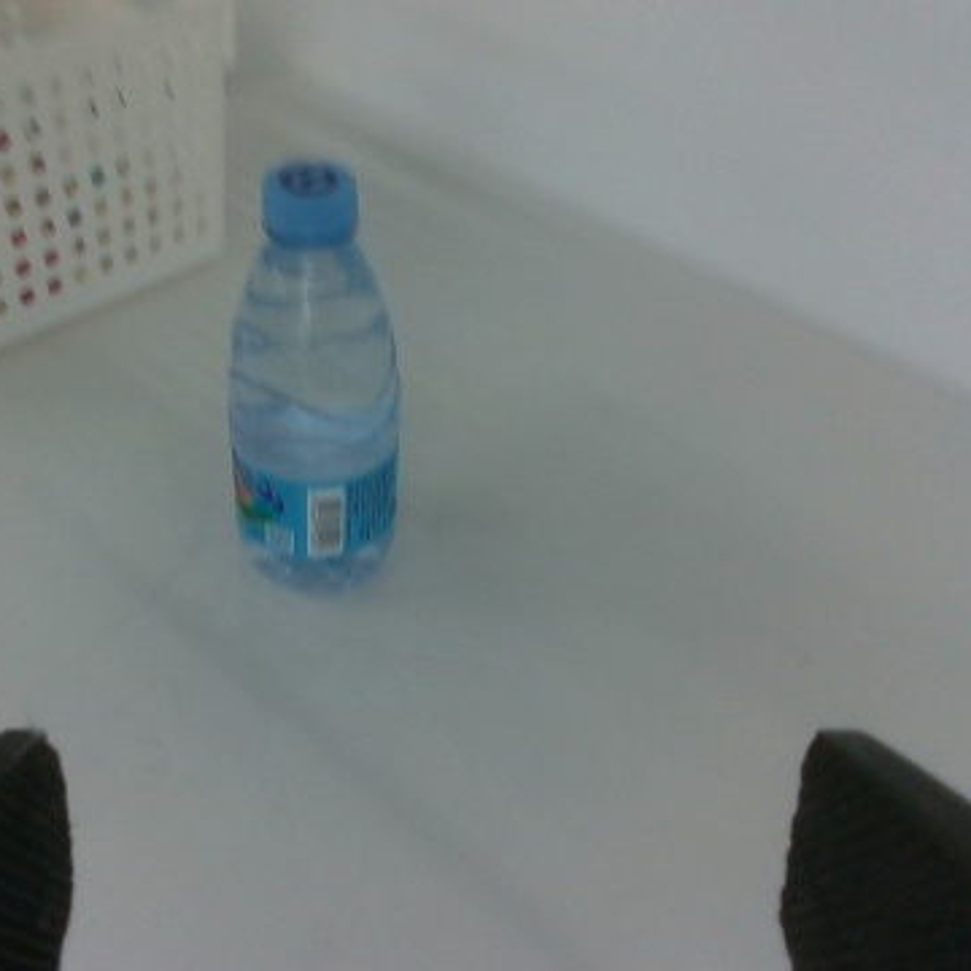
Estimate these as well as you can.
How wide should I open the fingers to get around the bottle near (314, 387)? approximately 6.0 centimeters
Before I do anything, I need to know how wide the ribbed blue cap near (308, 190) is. approximately 3.0 centimeters
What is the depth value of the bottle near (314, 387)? approximately 42.2 centimeters
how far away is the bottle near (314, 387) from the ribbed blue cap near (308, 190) approximately 6.8 centimeters
